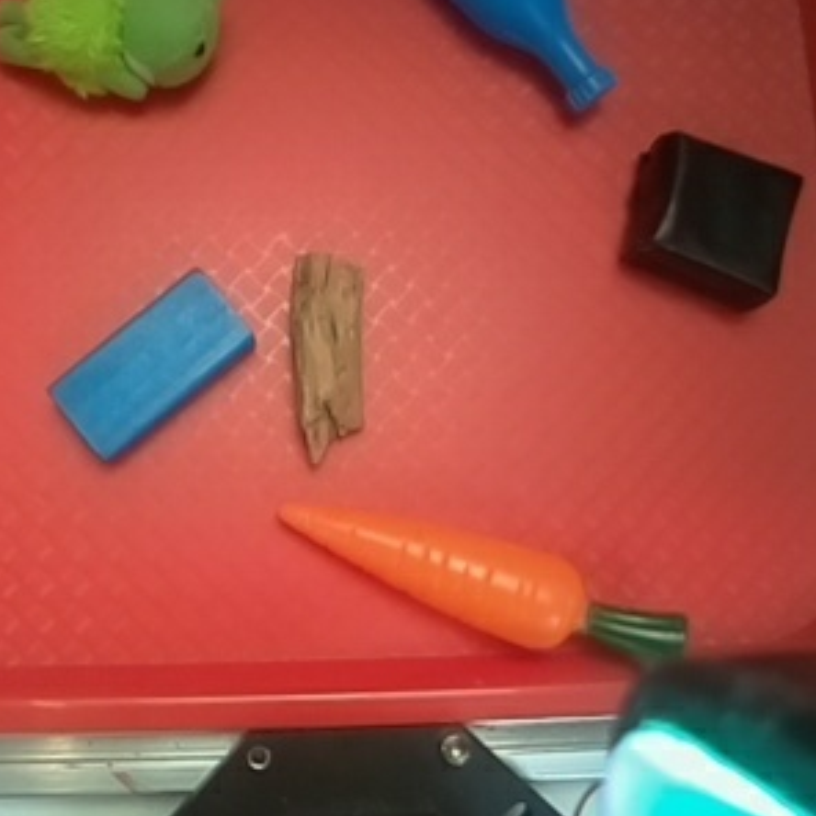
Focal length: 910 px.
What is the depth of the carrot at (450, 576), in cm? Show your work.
Actual size ~ 12.3 cm
Opposite edges: (304, 536), (684, 640)
Apparent size = sqrt((684 - 304)**2 + (640 - 536)**2) = 394 px
Depth = focal length * actual size / apparent size = 910 * 12.3 / 394 = 28.4 cm
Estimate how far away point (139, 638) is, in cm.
28.8
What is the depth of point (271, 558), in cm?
29.2
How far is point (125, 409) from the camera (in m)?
0.281
